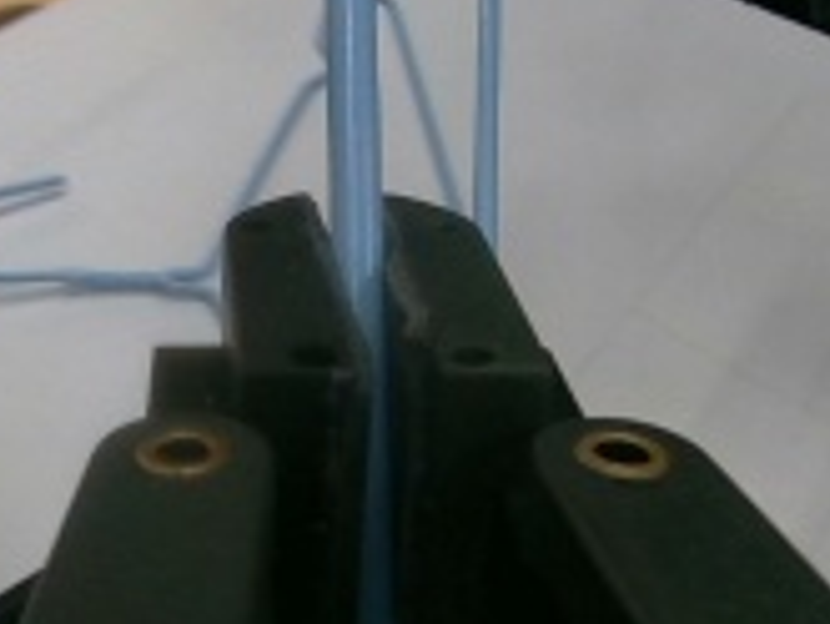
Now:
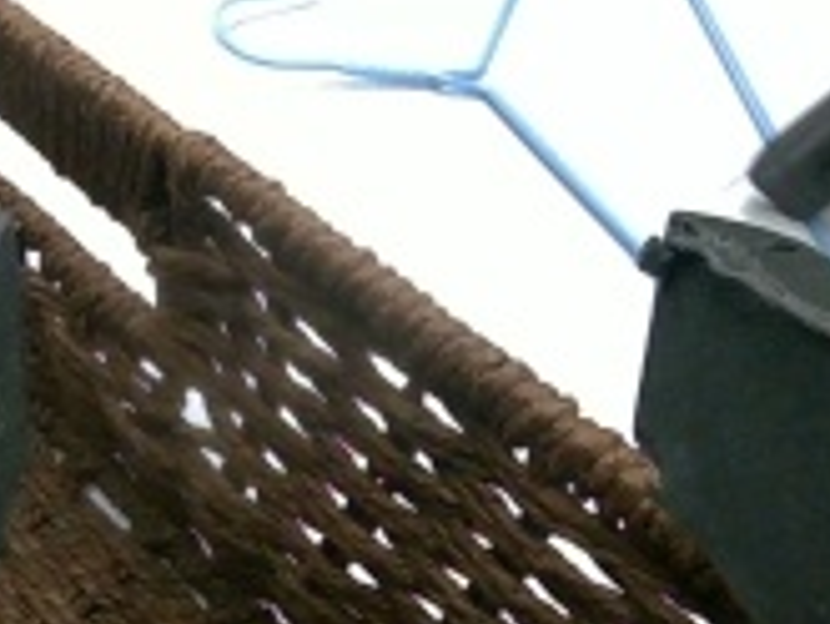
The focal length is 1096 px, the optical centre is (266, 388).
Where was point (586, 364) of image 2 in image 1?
out of view
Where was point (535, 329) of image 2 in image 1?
hidden
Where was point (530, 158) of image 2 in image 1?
hidden
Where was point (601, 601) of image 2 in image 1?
out of view
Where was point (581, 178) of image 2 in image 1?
hidden
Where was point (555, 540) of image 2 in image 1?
out of view
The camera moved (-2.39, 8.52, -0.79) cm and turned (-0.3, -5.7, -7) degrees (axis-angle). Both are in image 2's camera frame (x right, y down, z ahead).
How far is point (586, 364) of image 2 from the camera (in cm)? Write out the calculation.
Match in image 1: out of view, so can't triangulate
Depth by eye ~ 31.3 cm
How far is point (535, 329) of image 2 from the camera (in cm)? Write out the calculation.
Match in image 1: hidden, so can't triangulate
Depth by eye ~ 32.0 cm
